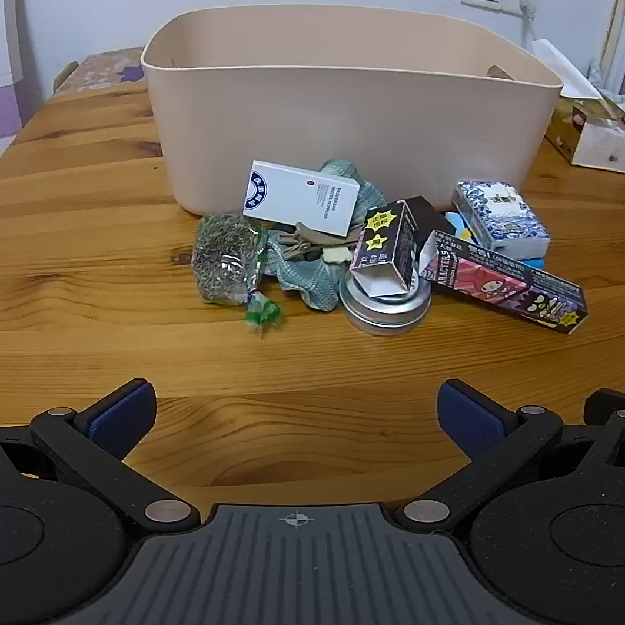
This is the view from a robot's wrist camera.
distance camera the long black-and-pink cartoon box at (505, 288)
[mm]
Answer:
~229 mm
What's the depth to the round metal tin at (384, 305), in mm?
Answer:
~233 mm
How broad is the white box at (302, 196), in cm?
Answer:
~3.0 cm
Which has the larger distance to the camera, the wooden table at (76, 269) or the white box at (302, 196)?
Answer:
the wooden table
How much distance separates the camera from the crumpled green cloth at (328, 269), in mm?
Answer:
~249 mm
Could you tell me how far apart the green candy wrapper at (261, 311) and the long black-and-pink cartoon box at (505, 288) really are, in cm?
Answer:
~13.7 cm
